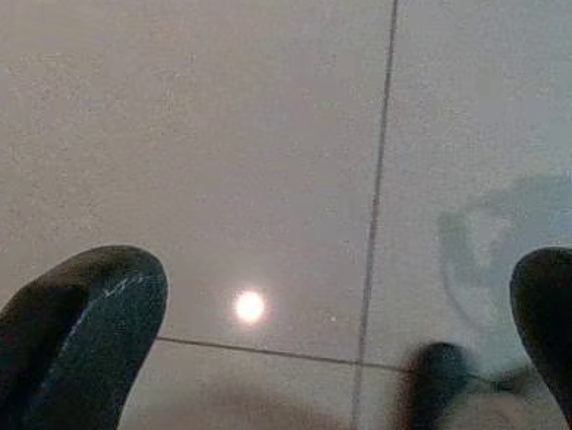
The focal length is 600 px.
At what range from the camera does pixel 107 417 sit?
8.4cm

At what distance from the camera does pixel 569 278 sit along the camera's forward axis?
89mm

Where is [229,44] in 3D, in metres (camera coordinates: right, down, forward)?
(-0.062, -0.185, 0.655)

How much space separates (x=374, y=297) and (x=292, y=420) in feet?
0.51

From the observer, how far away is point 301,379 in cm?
63.2

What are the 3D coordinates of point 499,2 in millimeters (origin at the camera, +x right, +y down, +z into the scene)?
(228, -227, 636)

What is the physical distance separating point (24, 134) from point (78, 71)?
0.09m

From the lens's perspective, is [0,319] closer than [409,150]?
Yes

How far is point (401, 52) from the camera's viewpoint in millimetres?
645

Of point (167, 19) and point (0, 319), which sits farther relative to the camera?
point (167, 19)

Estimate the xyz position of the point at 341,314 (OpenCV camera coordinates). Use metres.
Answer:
(0.058, 0.106, 0.629)

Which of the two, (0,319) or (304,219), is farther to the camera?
(304,219)

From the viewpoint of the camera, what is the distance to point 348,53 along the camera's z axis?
2.082 feet

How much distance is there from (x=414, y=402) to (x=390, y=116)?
0.30m

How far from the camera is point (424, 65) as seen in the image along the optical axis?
0.65 meters

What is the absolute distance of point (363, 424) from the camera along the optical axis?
0.62 m

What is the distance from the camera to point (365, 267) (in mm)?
623

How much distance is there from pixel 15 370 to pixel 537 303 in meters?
0.08

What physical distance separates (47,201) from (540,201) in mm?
527

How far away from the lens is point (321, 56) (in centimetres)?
63.8

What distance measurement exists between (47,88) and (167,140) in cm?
15.2
